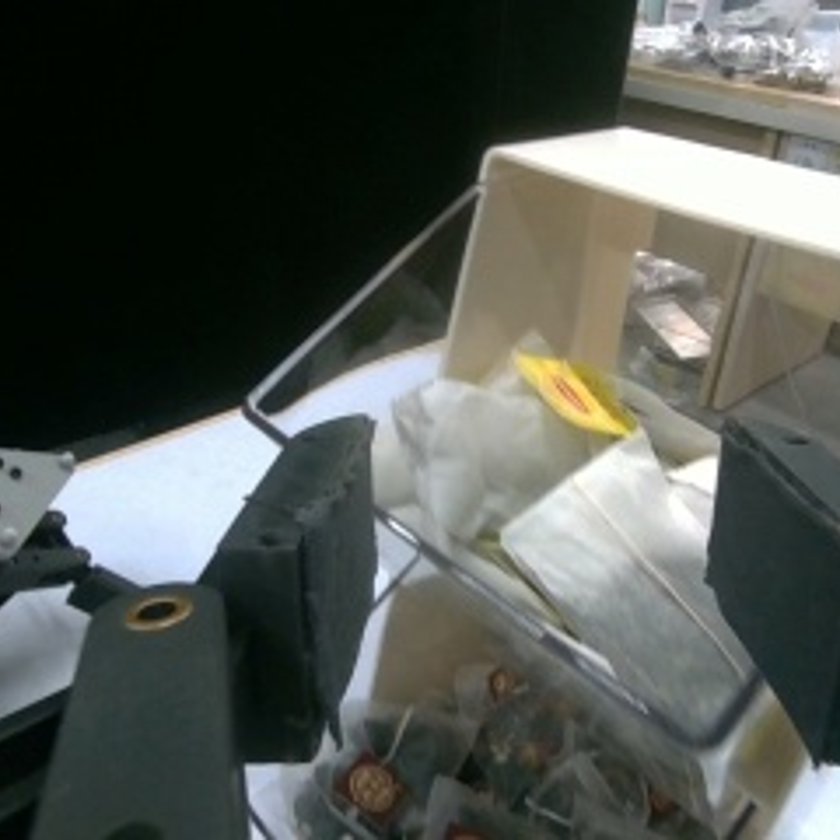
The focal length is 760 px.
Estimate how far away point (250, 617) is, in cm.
7.2
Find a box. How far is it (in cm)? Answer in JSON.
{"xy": [663, 232], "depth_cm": 24.8}
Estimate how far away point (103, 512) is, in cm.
45.0
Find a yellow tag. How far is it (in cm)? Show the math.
Location: (572, 386)
Opposite edges: (515, 363), (634, 423)
Size in the image = √((634 − 515)² + (423 − 363)²) = 133 px
Physical size ≈ 3.3 cm
Distance = focal length × physical size / size in the image = 760 × 3.3 / 133 = 18.9 cm
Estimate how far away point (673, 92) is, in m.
1.60
